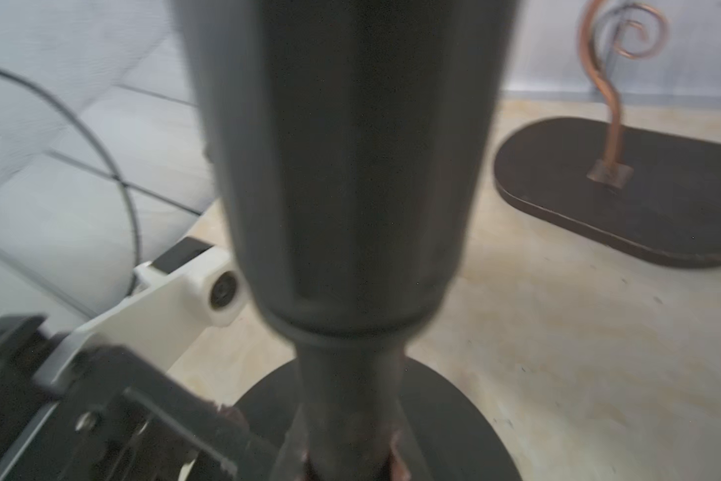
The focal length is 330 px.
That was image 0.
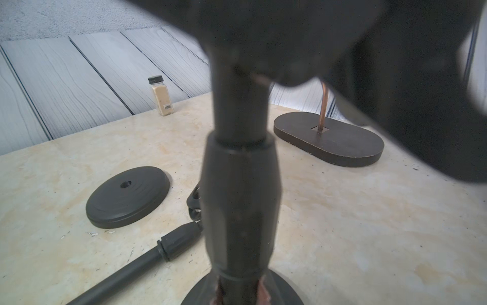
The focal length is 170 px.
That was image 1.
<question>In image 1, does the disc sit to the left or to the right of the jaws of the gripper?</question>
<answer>left</answer>
